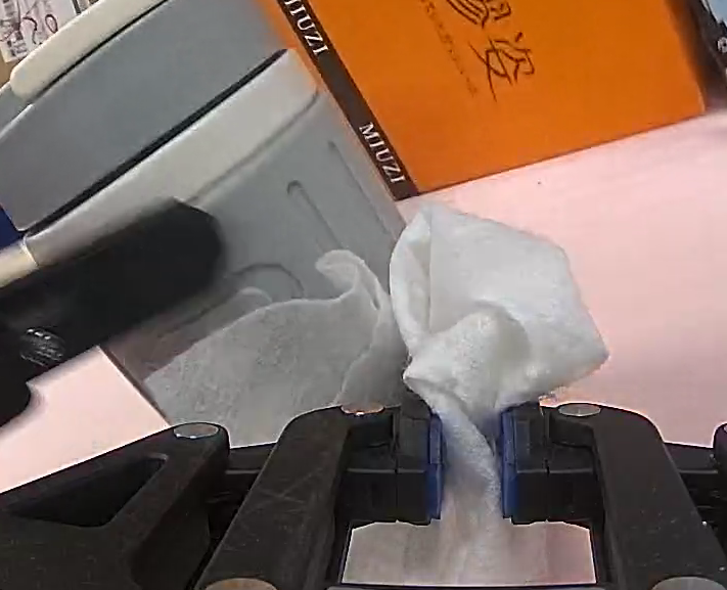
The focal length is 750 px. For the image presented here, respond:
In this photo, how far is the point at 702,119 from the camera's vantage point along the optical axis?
0.302m

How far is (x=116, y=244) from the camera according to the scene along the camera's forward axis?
0.116 m

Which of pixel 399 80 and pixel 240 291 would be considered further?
pixel 399 80

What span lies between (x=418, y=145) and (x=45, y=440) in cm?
25.2

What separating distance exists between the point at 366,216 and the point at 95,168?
0.165 ft

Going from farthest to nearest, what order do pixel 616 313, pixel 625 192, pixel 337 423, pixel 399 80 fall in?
1. pixel 399 80
2. pixel 625 192
3. pixel 616 313
4. pixel 337 423

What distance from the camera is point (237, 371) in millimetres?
133

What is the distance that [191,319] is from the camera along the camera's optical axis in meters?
0.129

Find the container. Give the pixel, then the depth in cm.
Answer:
(199, 122), 11.9 cm

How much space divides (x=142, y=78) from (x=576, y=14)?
0.768 feet

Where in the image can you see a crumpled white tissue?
(485,316)

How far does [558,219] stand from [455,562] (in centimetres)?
20.9

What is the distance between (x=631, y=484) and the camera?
0.077 meters

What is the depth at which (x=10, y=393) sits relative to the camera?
0.363 ft

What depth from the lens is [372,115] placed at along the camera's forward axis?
0.365 meters

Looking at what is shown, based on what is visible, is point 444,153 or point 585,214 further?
point 444,153

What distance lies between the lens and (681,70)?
29.4 cm

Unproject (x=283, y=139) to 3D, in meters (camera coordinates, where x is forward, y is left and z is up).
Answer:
(0.127, 0.014, 0.026)

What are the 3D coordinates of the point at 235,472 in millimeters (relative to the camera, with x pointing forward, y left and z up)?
(93, 16, -22)
